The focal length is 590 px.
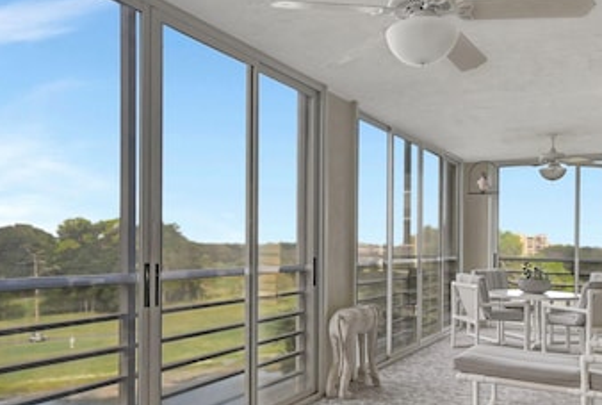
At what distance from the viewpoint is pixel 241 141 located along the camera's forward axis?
3.61 meters

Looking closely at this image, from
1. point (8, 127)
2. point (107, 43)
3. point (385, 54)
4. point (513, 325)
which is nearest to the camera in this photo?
point (8, 127)

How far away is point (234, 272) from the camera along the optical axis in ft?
11.5

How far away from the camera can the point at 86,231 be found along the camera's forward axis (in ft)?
8.52

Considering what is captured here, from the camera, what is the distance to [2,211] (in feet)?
7.53

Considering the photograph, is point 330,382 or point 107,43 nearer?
point 107,43

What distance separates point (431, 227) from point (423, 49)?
4.86 metres

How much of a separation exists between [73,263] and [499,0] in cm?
201

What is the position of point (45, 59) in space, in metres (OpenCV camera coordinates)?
(-1.06, -0.58, 2.50)

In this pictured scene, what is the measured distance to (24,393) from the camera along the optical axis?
7.59 ft

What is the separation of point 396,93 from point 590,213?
446cm

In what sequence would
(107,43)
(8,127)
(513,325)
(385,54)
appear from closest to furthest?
(8,127)
(107,43)
(385,54)
(513,325)

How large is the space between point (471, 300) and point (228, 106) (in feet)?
11.2

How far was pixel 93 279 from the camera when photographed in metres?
2.60

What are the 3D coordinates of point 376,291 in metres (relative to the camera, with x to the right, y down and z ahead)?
(0.72, 0.86, 5.51)

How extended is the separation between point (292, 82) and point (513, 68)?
4.93 feet

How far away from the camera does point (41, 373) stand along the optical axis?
2.39 m

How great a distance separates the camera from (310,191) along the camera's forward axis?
14.1 feet

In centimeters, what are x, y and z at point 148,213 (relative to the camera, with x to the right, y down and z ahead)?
(-73, 6, 284)

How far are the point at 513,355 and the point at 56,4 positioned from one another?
304 cm

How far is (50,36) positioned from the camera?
2535 mm

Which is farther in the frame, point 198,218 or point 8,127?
point 198,218
